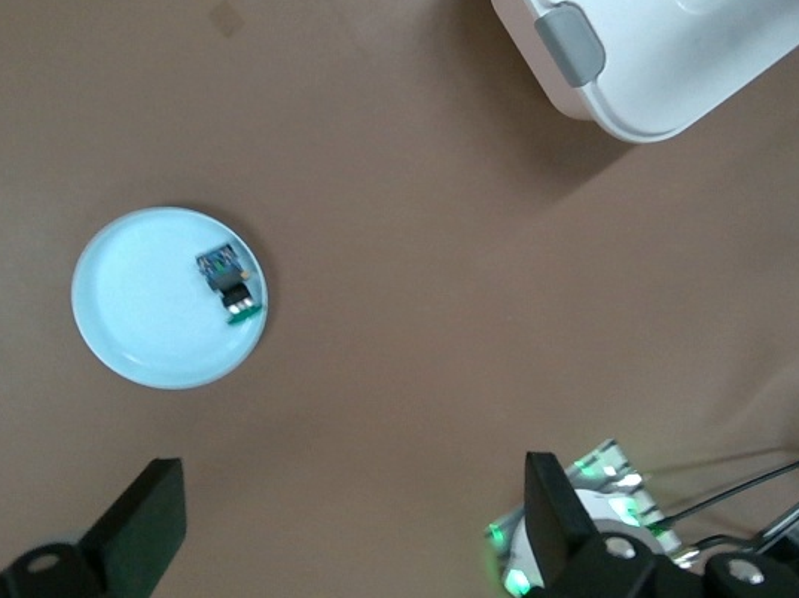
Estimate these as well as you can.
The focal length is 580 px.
(1) Camera-to-light blue plate range? Use a full sentence.
Solution: The light blue plate is at a depth of 0.588 m.
(2) For a two-finger grasp, how wide is the light blue plate? Use a full sentence.
Solution: Side to side, the width of the light blue plate is about 0.187 m.
